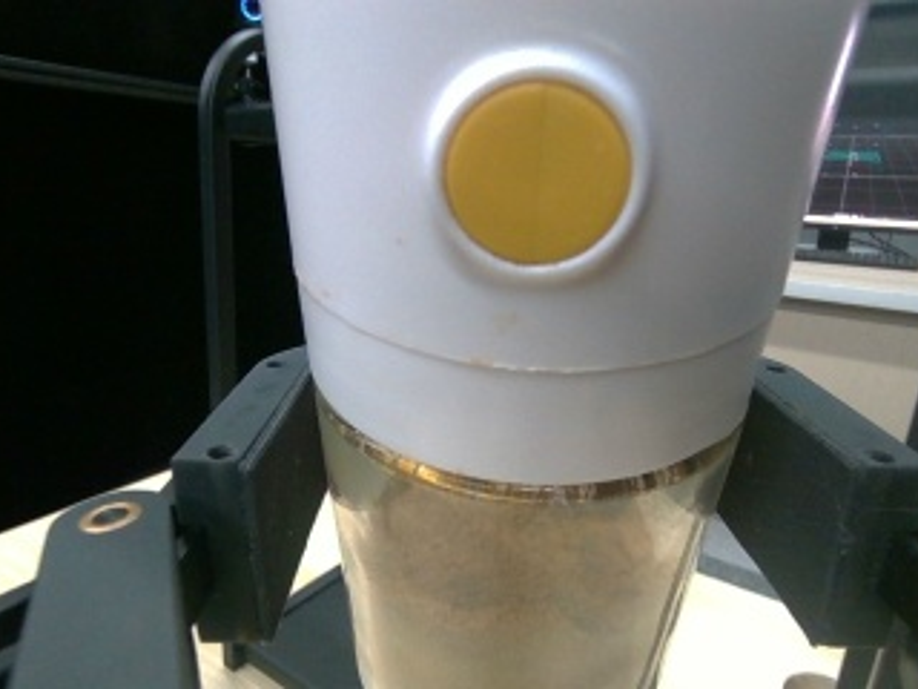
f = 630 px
[request] Camera distance of the yellow button? No need to be exact. Tell me briefly.
[reply] Close to 5 cm.
